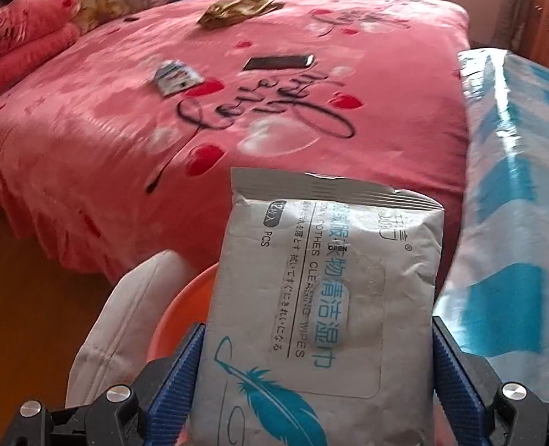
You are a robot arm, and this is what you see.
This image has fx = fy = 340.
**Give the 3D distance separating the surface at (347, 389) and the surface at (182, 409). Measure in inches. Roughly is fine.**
2

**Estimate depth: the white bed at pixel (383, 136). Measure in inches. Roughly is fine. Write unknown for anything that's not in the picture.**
unknown

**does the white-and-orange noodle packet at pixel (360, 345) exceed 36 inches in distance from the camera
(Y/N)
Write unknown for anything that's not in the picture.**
unknown

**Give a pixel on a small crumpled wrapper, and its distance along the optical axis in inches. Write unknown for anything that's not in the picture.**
(176, 76), 24 inches

